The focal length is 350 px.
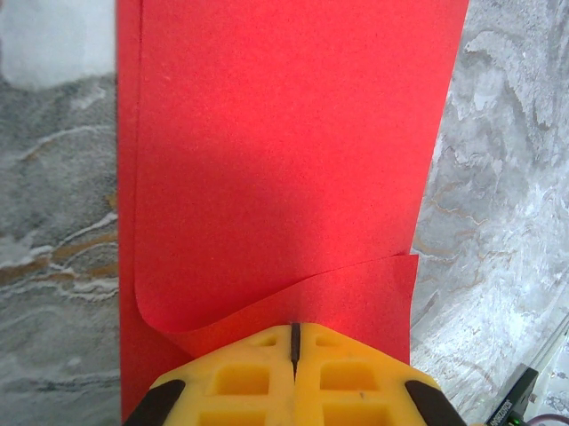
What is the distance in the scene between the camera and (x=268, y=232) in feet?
0.256

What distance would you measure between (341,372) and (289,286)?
24 mm

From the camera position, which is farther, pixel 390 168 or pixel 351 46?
pixel 390 168

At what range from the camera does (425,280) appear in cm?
14.1

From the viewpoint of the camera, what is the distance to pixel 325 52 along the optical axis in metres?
0.074

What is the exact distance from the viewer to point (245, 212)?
0.072m

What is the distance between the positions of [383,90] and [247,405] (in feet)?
0.255

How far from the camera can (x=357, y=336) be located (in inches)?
4.48

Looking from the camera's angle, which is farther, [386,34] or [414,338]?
[414,338]

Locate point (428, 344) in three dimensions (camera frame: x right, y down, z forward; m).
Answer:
(0.066, 0.062, 0.164)

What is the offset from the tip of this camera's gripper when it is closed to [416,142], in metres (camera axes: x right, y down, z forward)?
(0.038, -0.057, 0.013)

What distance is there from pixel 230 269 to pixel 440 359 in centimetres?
15.7

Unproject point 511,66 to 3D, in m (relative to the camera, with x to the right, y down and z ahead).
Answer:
(0.089, -0.059, 0.137)

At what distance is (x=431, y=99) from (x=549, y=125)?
0.134 m

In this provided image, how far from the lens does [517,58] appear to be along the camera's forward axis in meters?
0.139

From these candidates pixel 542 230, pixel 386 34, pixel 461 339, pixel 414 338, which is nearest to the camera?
pixel 386 34

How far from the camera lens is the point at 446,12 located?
98mm

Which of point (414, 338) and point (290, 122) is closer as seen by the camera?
point (290, 122)

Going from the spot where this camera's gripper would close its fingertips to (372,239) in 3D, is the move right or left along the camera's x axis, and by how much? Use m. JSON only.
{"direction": "right", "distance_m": 0.024}

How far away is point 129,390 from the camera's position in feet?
0.219

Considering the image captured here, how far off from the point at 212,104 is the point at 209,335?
0.048 meters

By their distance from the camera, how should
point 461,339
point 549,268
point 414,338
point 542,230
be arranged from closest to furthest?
point 414,338
point 461,339
point 542,230
point 549,268

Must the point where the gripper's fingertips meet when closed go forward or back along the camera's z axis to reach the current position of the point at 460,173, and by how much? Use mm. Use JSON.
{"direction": "forward", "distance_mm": 41}

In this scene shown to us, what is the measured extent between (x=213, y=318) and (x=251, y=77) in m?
0.050

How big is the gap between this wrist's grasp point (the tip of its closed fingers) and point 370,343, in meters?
0.039

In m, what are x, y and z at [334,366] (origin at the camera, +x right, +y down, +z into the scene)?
(0.009, 0.031, 0.070)

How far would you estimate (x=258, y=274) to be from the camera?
0.261ft
